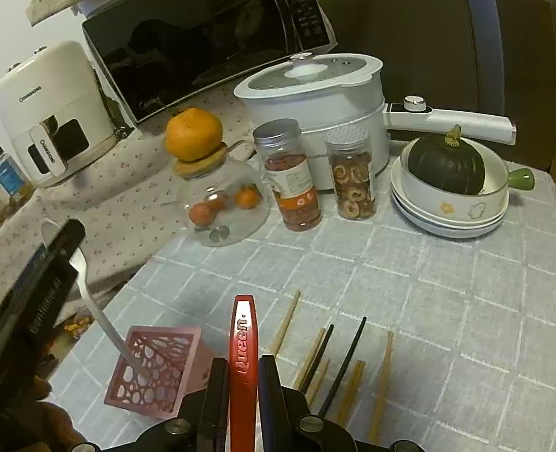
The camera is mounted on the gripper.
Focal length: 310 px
Query: Is point (448, 120) or is point (135, 115) the farther one from the camera?
Result: point (135, 115)
Query: Find the distance between point (451, 402) and the camera. I need it in cm.
Result: 21.3
Query: Give me the depth of point (419, 363). I need it in cm.
Result: 25.2
